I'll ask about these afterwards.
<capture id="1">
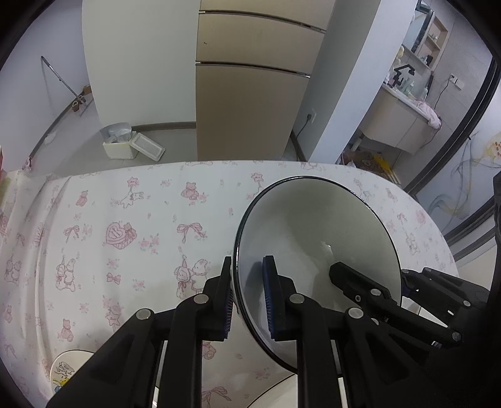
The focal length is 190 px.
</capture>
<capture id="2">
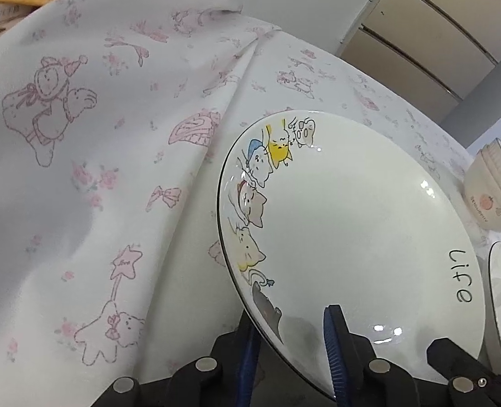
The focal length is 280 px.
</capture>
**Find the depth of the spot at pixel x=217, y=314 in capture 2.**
Approximately 0.121 metres.

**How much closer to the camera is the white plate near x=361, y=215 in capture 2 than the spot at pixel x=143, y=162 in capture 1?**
0.987 metres.

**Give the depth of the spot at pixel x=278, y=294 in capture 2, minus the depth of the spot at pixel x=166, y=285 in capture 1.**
-0.044 metres.

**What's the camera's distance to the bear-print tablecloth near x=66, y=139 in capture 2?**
Approximately 0.115 metres.

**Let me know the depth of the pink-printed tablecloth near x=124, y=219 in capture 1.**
Approximately 0.214 metres.

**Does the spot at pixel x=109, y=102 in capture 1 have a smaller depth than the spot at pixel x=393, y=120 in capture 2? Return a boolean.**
False

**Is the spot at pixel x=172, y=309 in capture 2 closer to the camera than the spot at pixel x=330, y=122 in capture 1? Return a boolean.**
True

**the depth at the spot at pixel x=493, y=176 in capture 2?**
Approximately 0.233 metres.

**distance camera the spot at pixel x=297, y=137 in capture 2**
Approximately 0.197 metres.

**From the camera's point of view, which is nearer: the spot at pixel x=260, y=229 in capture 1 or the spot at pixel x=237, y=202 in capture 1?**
The spot at pixel x=260, y=229 in capture 1.

